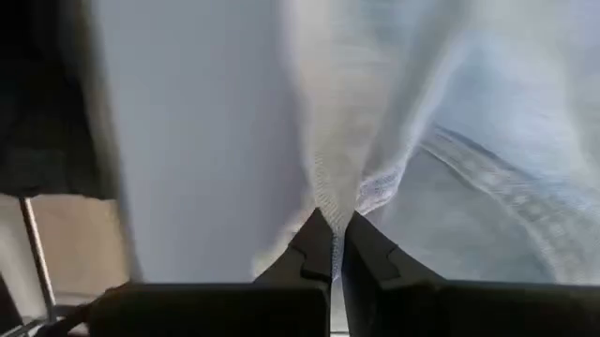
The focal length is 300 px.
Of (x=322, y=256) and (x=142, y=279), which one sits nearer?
(x=322, y=256)

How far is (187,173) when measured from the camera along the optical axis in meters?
0.200

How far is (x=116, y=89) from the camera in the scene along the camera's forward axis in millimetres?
206

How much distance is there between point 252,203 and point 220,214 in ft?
0.078

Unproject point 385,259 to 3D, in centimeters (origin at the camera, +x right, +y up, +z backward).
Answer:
(1.9, -2.0, -6.7)

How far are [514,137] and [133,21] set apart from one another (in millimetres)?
236

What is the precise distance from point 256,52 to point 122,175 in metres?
0.128

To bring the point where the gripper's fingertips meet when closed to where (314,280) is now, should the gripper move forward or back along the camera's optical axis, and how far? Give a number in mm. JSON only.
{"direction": "back", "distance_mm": 50}

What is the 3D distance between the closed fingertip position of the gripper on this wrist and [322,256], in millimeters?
41

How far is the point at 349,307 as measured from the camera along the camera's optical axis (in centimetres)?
8.2

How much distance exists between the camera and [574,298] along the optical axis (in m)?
0.034

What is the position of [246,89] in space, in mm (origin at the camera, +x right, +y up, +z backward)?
(-34, 50, -187)

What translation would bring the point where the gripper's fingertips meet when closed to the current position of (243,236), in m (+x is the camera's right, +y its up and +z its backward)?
(-0.048, -0.025, -0.088)

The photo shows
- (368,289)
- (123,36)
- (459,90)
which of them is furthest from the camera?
(123,36)

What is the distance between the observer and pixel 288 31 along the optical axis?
0.566 ft

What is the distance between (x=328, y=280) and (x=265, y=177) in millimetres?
133

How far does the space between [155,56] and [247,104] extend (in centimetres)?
7.3

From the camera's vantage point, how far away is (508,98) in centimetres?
14.2

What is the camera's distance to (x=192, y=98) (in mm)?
196

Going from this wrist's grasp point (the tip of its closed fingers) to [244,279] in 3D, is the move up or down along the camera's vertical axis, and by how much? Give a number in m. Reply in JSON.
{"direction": "down", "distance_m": 0.053}

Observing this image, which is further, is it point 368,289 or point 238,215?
point 238,215

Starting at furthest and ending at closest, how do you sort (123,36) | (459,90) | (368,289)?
(123,36), (459,90), (368,289)

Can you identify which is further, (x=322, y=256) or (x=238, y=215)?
(x=238, y=215)

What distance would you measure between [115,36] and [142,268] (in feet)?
0.536

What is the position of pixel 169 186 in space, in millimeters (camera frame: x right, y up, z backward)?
(-89, -11, -204)

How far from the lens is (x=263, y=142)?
188 mm

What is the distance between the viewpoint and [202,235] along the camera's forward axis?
0.202 metres
